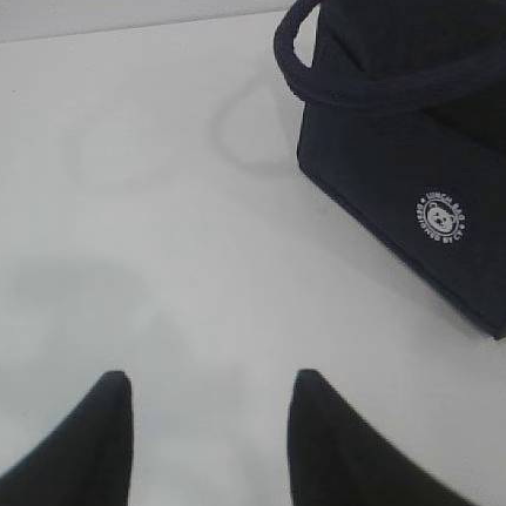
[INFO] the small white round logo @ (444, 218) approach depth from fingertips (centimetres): 24.2
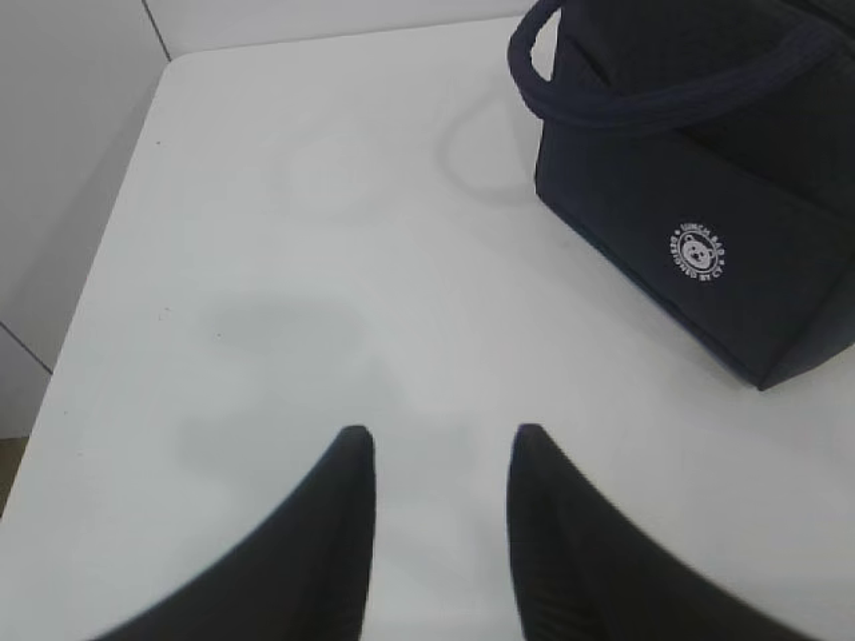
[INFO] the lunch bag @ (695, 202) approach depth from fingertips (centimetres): 24.0
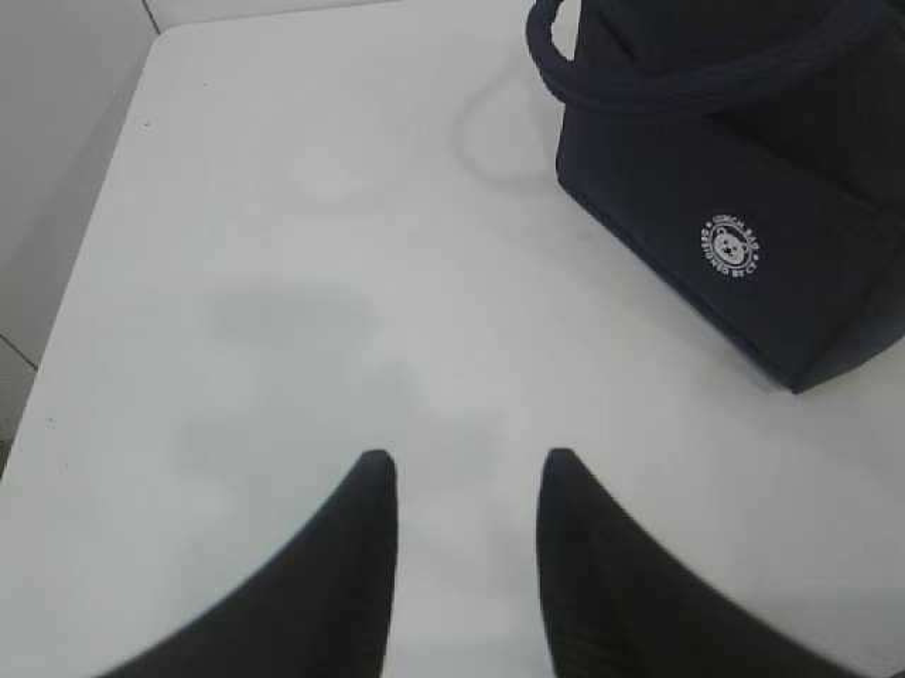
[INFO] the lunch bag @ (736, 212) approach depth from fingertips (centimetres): 23.7
